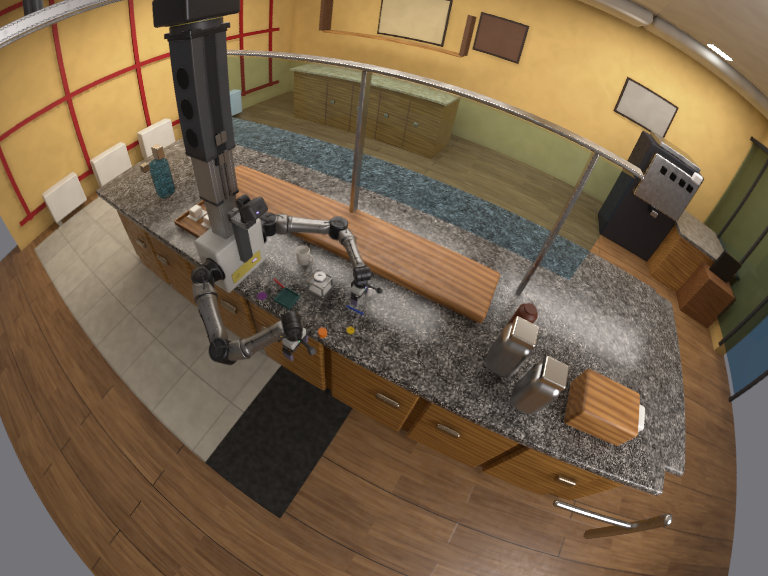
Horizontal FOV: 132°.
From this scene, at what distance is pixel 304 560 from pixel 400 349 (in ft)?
5.011

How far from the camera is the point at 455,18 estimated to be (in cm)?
425.5

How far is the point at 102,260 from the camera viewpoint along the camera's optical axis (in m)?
2.820

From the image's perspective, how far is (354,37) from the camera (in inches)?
205.95

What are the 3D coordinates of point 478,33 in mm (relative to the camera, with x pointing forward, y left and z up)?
(4260, -1579, 4253)

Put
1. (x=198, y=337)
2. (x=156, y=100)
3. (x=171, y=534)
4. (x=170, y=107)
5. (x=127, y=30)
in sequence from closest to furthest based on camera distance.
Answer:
(x=171, y=534) < (x=198, y=337) < (x=127, y=30) < (x=156, y=100) < (x=170, y=107)

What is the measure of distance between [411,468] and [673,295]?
4.713 m

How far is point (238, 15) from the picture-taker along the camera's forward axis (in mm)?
4221

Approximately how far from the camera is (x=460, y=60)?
4.772 meters

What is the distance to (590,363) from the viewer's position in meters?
1.676

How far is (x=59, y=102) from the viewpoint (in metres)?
2.369

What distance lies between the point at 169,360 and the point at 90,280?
5.326 feet

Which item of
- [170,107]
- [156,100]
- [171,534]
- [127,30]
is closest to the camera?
[171,534]

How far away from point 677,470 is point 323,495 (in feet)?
7.455

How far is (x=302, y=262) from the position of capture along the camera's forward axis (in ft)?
6.114

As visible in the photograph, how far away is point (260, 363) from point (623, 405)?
244.9 cm

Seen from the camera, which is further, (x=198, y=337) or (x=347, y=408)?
(x=198, y=337)

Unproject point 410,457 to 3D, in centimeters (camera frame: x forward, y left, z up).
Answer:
(211.8, -18.6, -118.7)

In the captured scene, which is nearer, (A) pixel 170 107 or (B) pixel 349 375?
(B) pixel 349 375

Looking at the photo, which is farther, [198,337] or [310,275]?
[198,337]

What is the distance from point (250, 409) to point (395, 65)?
6.138 m

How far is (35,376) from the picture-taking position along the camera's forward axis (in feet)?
5.986

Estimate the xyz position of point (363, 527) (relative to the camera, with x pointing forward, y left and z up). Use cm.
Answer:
(175.8, 13.2, -154.7)
